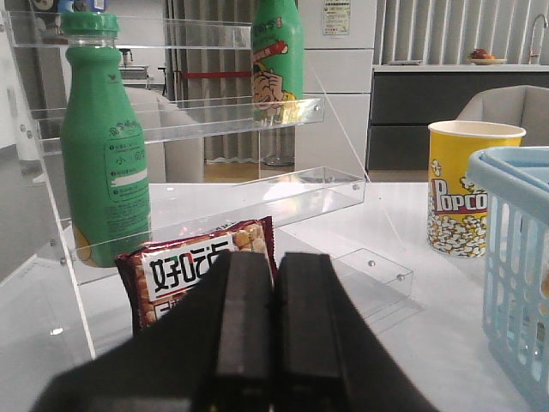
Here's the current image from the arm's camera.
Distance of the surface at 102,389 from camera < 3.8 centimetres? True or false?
false
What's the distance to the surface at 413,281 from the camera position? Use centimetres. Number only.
53.8
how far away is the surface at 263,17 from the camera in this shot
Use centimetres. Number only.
50.2
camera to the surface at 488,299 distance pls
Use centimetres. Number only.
40.4
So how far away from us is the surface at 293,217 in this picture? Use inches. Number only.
18.4
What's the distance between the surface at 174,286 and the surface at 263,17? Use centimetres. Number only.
33.2
